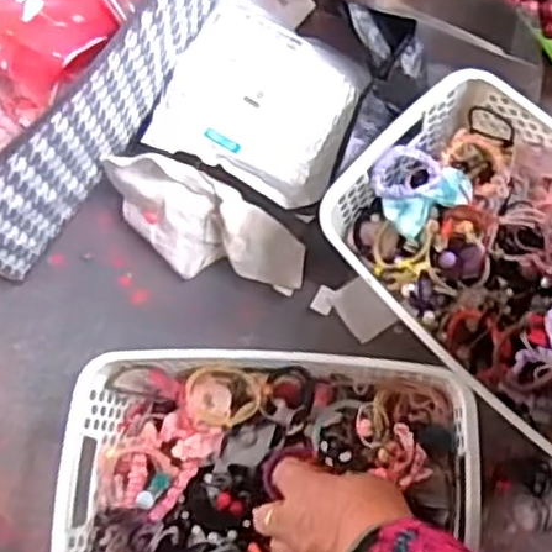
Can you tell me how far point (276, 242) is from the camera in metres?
0.722

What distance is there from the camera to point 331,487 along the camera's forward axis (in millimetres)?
530

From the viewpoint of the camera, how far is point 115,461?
66.0 centimetres

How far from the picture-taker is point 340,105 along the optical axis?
730 millimetres

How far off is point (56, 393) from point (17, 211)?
16.7 centimetres

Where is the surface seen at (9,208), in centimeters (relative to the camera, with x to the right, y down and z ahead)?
(-19.5, -5.1, 63.3)

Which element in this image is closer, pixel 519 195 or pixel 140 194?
pixel 519 195

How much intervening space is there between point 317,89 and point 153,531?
392 mm

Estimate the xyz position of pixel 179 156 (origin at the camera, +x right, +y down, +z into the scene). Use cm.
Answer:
(-8.3, -10.6, 73.3)

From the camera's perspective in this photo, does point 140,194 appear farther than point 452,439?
Yes

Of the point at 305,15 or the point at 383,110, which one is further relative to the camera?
the point at 305,15

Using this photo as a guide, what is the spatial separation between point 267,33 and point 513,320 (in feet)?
1.119

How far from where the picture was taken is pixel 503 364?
24.69 inches

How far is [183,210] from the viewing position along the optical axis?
0.732 m

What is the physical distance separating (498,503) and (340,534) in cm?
21.4

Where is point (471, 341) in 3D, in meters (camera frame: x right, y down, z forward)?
(0.158, 0.053, 0.653)

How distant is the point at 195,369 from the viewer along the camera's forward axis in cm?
66.8

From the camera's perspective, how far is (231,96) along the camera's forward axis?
28.79 inches

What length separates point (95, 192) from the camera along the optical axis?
766mm

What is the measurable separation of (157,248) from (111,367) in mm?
133

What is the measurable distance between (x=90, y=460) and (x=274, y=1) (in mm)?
447
